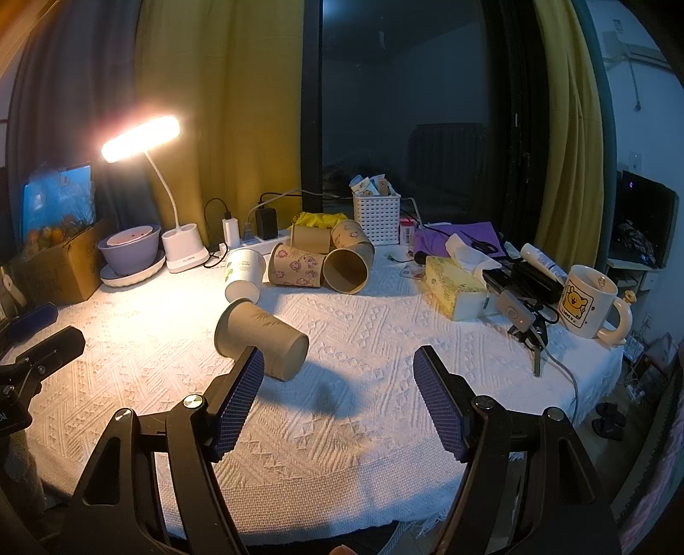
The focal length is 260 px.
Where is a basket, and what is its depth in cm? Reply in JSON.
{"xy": [376, 214], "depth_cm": 56.2}
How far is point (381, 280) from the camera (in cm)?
44.7
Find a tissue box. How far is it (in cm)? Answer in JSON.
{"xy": [459, 293], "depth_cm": 31.8}
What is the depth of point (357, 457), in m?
0.178
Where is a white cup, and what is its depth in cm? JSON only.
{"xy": [246, 264], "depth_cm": 38.2}
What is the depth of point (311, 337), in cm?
32.1
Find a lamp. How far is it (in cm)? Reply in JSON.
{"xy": [184, 247], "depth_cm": 52.0}
